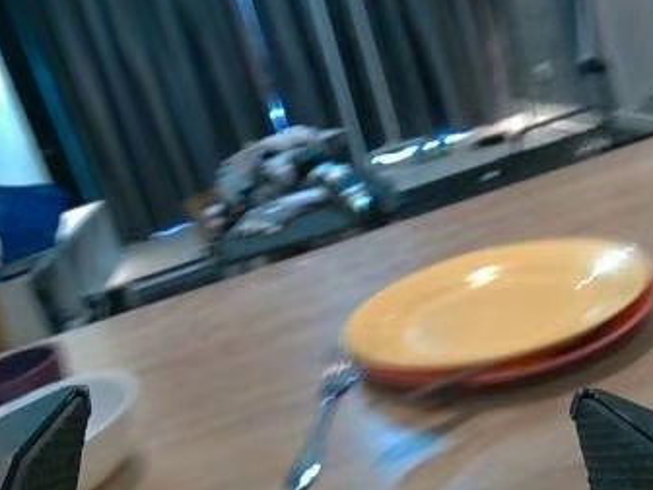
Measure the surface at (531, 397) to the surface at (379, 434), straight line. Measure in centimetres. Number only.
8.9
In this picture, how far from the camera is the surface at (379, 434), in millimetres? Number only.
469
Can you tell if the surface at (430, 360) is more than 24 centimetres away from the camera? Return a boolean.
true
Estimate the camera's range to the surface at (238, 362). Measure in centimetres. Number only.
67.2
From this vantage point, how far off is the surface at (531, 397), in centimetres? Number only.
45.8
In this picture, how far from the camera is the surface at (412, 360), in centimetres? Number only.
50.9
